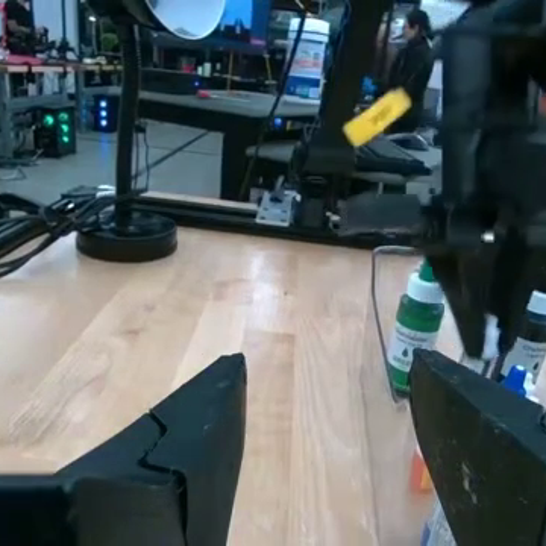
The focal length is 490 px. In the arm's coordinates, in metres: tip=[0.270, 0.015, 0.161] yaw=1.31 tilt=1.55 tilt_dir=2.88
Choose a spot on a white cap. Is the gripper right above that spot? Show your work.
White cap: at (545, 302)
Spot straight below the gripper: below the picture
Offset right in the picture: about 0.161 m
Offset up in the picture: about 0.183 m
Picture right, in the arm's axes = (cos(yaw), sin(yaw)) = (cos(1.31), sin(1.31)) = (0.258, 0.966)
Picture up, in the arm's axes = (-sin(yaw), cos(yaw)) = (-0.966, 0.258)
Move = offset right * picture right + offset up * picture up = 0.161 * (0.258, 0.966) + 0.183 * (-0.966, 0.258) = (-0.135, 0.203) m
Target = tip + move = (0.270, 0.015) + (-0.135, 0.203) = (0.135, 0.218) m
Length of the move = sqrt((-0.135)^2 + 0.203^2) = 0.244 m
Lined up (within 0.02 m)? 0.244 >= 0.02, so no
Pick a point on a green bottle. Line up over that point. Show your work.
Green bottle: at (420, 302)
Spot straight below the gripper: below the picture
Offset right in the picture: about 0.092 m
Offset up in the picture: about 0.204 m
Picture right, in the arm's axes = (cos(yaw), sin(yaw)) = (cos(1.31), sin(1.31)) = (0.258, 0.966)
Picture up, in the arm's axes = (-sin(yaw), cos(yaw)) = (-0.966, 0.258)
Move = offset right * picture right + offset up * picture up = 0.092 * (0.258, 0.966) + 0.204 * (-0.966, 0.258) = (-0.173, 0.142) m
Target = tip + move = (0.270, 0.015) + (-0.173, 0.142) = (0.097, 0.157) m
Length of the move = sqrt((-0.173)^2 + 0.142^2) = 0.224 m
Lined up to begin with (within 0.02 m)? 0.224 >= 0.02, so no
